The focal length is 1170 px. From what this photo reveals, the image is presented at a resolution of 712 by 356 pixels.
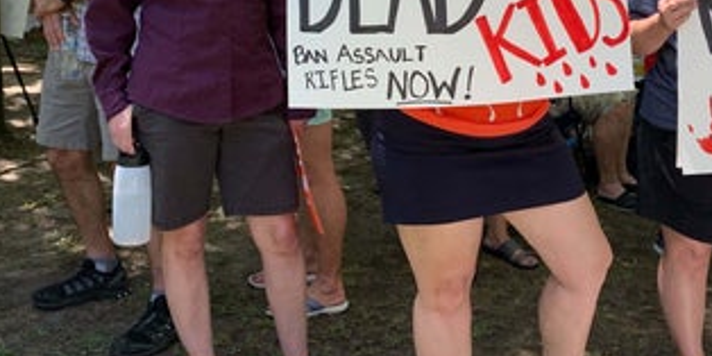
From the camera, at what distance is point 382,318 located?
14.4 feet

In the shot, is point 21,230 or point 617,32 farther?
point 21,230

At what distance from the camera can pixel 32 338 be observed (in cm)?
428

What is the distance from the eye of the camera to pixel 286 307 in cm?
355

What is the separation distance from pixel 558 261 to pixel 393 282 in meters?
1.89

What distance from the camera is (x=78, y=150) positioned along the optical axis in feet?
14.3

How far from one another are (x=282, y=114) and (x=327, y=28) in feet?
2.25

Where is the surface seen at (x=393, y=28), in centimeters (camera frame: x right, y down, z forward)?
(9, -35, 274)

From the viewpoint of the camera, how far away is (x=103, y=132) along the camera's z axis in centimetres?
428

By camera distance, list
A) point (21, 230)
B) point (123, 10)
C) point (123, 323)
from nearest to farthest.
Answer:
point (123, 10) → point (123, 323) → point (21, 230)

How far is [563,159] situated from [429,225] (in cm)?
39

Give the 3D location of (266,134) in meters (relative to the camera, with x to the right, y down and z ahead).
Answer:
(-0.25, -0.12, 3.39)

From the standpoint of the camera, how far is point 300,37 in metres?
2.80

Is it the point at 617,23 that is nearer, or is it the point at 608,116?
the point at 617,23

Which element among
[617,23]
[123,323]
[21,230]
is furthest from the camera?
[21,230]

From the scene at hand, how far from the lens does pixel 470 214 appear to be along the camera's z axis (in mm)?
2818

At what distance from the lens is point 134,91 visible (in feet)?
10.9

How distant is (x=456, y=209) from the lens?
2.82 m

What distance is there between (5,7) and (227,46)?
269 cm

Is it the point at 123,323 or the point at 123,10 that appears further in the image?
the point at 123,323

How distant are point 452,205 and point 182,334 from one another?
108 cm

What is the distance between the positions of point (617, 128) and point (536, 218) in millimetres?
2968

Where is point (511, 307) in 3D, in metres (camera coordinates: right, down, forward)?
(0.59, 0.49, 4.47)
